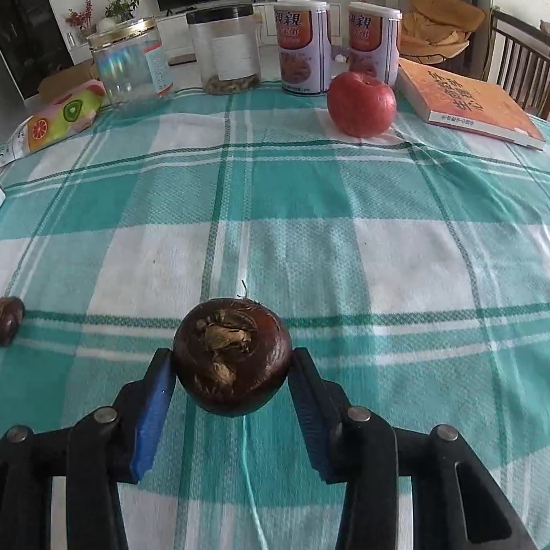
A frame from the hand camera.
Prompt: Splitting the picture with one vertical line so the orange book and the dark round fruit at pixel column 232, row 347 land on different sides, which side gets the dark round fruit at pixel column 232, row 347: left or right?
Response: left

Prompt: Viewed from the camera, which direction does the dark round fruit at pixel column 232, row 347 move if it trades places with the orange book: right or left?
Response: right

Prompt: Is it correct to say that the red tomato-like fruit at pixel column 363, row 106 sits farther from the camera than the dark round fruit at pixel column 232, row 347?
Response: yes

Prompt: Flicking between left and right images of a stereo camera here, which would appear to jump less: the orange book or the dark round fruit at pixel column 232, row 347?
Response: the orange book

